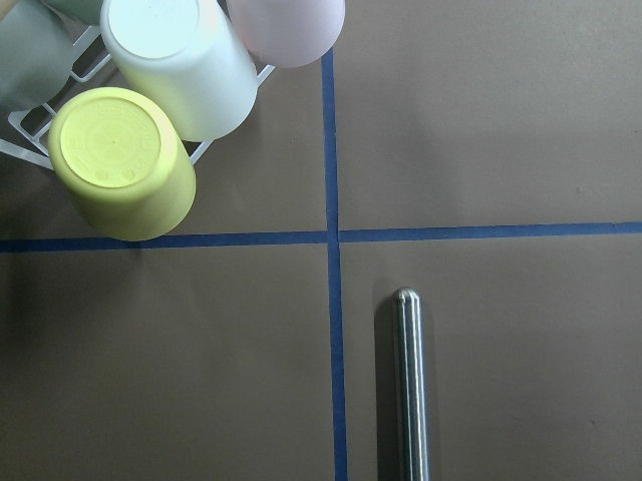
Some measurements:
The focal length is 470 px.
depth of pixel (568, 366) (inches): 14.9
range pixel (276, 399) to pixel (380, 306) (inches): 4.4
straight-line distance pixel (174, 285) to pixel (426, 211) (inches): 8.3
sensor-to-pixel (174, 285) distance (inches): 14.6
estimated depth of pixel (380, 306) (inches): 14.8
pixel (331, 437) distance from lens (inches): 14.5
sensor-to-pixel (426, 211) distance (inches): 15.0
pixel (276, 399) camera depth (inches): 14.5
